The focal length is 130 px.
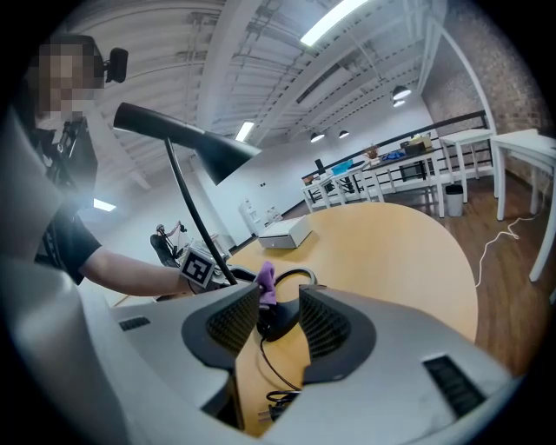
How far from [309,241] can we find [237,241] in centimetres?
317.0

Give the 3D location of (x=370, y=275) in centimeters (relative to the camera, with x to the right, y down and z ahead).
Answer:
(19.2, 11.9, 23.1)

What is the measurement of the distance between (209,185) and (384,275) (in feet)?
12.014

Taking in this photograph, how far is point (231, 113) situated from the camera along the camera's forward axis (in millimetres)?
2170

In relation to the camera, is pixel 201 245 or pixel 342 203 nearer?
pixel 201 245

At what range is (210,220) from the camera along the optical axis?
319.0cm

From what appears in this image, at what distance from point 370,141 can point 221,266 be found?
6205mm

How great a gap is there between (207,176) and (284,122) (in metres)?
2.909

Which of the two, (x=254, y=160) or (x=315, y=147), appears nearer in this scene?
(x=254, y=160)

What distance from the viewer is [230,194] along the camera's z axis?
3452mm

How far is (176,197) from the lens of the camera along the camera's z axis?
8.998 feet

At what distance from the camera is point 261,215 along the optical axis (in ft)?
12.903

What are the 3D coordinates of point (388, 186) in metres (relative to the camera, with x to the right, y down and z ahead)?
(2.107, -0.624, 2.051)

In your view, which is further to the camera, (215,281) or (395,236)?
(395,236)

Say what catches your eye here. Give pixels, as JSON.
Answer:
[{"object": "plug", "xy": [275, 409]}]

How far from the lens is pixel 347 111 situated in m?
3.747

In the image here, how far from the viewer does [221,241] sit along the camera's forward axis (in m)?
3.262

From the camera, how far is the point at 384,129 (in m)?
3.538
